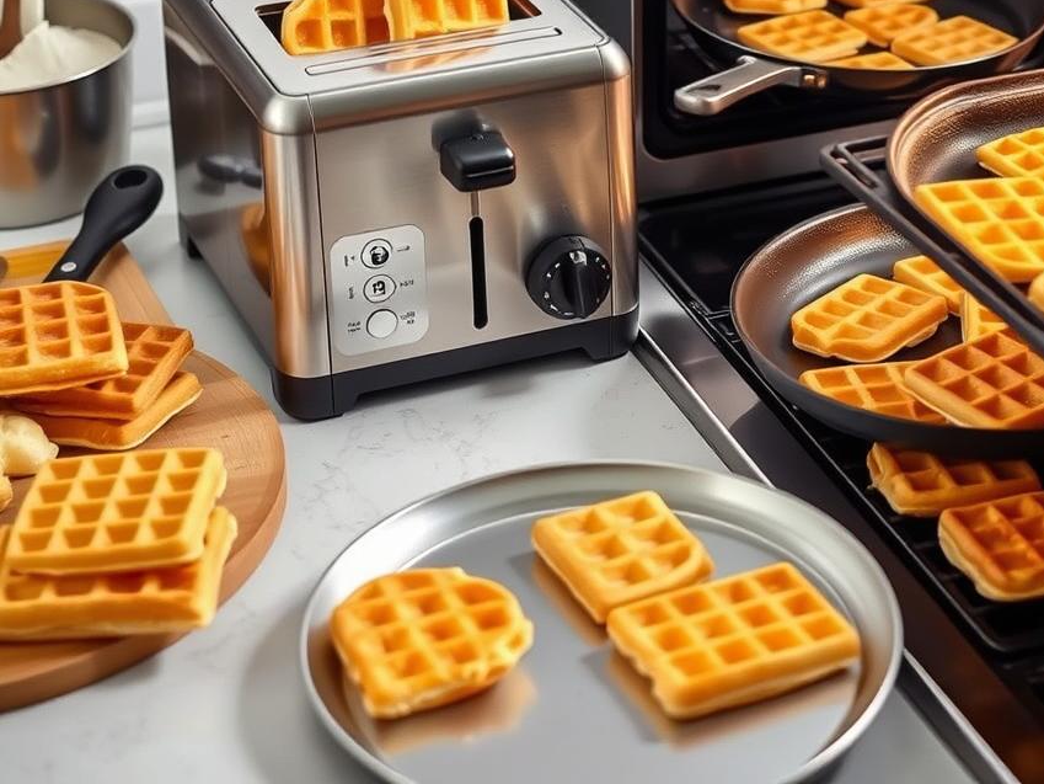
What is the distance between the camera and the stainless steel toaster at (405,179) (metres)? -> roughly 1.534 metres
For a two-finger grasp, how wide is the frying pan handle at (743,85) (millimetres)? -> roughly 22 millimetres
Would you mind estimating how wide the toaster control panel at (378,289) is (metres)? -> roughly 0.054 metres
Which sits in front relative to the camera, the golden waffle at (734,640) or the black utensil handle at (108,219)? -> the golden waffle
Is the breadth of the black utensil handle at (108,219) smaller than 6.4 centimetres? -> yes
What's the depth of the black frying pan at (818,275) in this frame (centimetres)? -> roughly 167.0 centimetres
